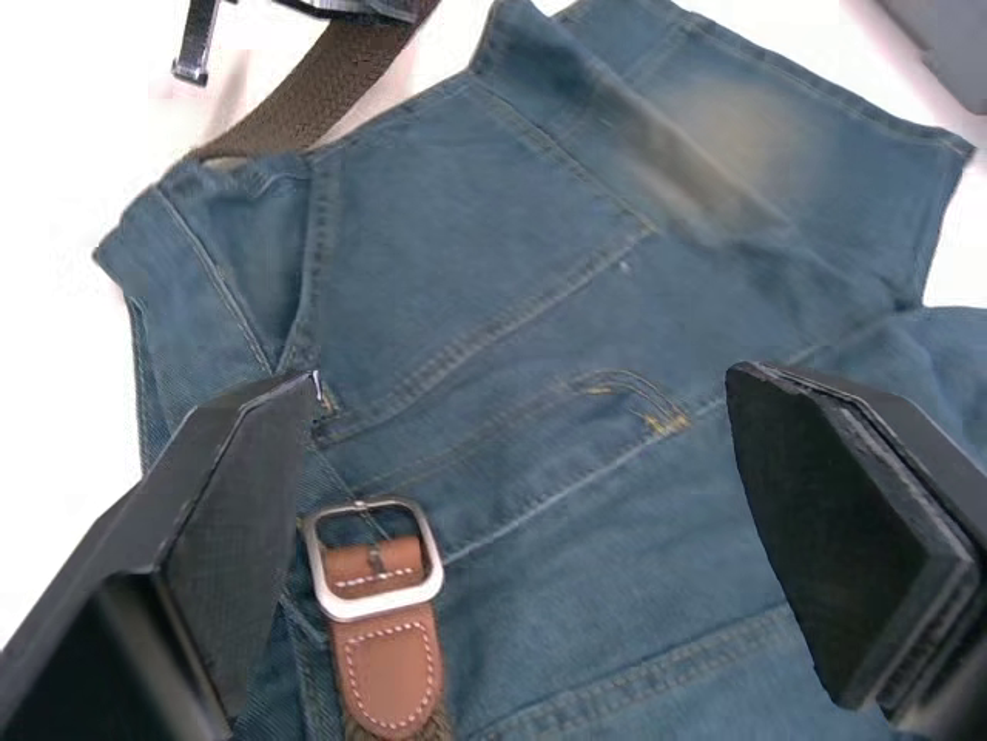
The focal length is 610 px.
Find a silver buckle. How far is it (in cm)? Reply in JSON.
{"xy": [344, 610], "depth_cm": 18.8}
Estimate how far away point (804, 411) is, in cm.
7.8
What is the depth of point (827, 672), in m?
0.074
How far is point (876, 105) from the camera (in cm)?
42.9
